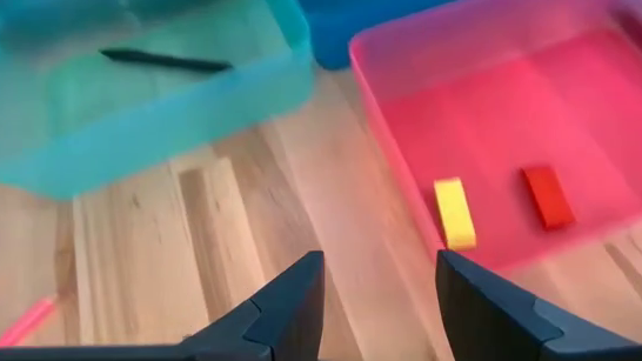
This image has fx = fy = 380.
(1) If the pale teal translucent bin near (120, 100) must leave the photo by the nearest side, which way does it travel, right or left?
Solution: left
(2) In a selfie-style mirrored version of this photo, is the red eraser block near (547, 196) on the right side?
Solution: no
